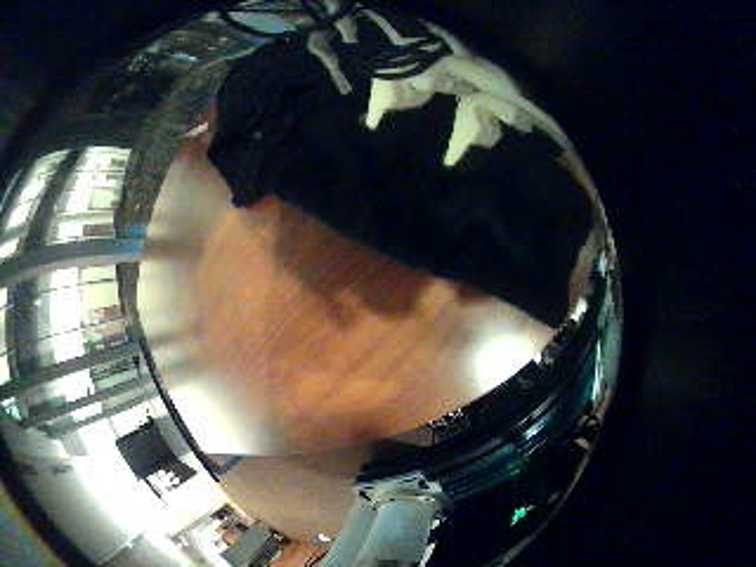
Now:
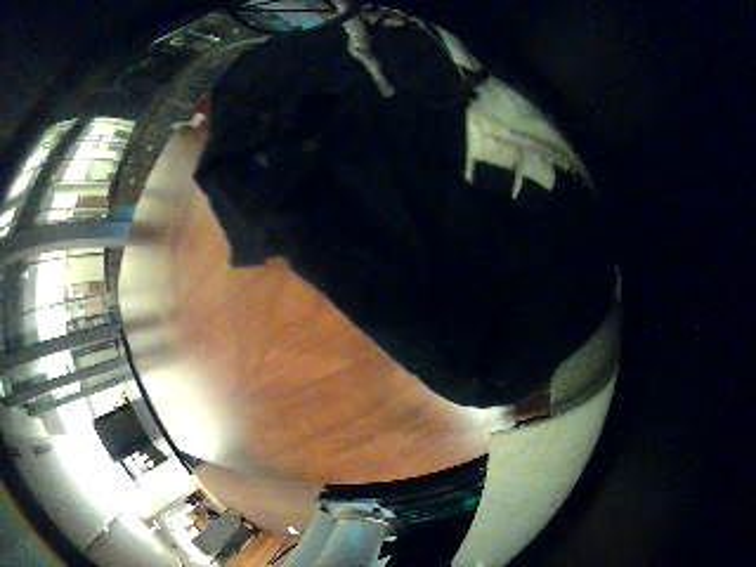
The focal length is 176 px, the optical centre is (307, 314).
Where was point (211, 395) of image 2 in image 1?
[235, 363]
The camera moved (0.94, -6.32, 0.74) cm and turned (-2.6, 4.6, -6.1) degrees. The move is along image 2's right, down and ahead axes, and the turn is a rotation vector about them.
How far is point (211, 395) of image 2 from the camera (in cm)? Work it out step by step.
Same point in image 1: (235, 363)
Lens distortion: too large to triangulate
Estimated depth ≈ 19.9 cm
